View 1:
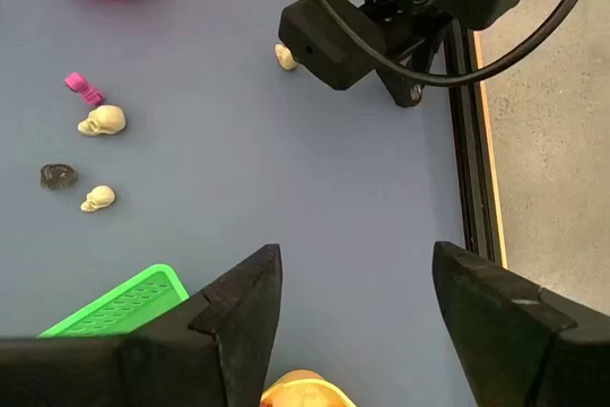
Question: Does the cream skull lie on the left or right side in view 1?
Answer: left

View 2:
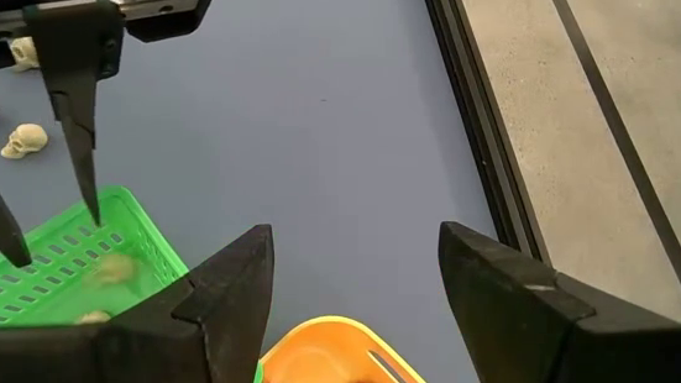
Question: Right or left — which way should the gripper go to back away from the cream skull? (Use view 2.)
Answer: right

